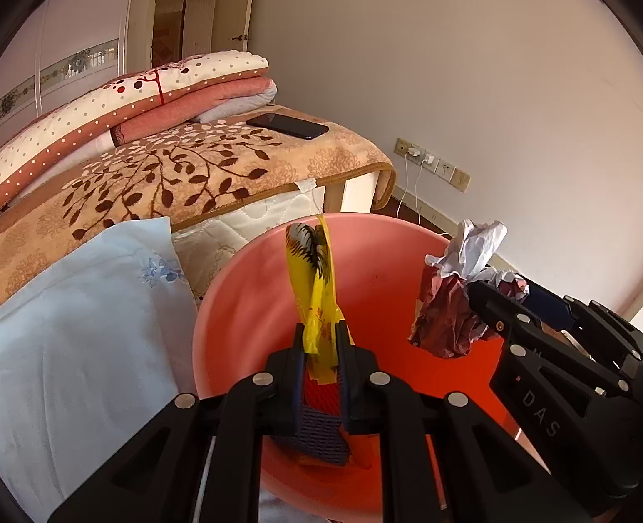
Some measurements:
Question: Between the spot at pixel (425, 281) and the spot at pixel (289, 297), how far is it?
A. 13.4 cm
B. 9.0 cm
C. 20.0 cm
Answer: A

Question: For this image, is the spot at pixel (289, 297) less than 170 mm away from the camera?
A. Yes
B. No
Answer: B

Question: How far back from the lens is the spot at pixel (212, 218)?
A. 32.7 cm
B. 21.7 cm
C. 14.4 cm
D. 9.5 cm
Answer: A

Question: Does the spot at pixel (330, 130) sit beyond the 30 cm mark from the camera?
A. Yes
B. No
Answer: A

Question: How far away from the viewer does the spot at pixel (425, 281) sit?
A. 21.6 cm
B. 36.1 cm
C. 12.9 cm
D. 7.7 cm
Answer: C

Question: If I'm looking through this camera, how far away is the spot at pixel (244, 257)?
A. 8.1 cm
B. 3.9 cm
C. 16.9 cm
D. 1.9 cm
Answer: C

